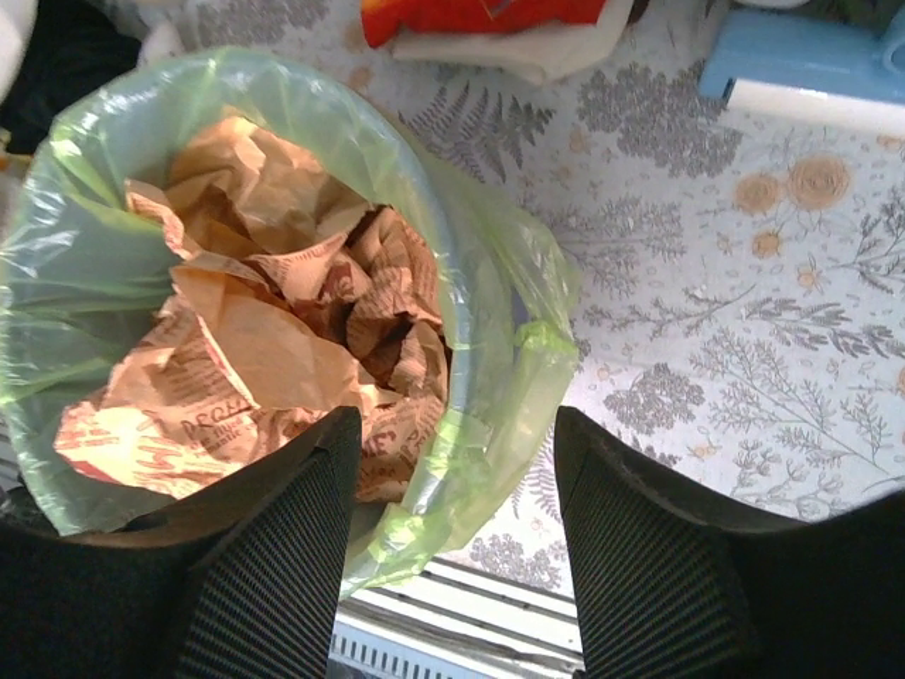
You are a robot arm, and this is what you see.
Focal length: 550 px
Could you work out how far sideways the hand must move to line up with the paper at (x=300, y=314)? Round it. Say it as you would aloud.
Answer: left: eight centimetres
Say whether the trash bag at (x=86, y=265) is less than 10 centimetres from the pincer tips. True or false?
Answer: false
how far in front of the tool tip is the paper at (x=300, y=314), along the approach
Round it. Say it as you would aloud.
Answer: eleven centimetres
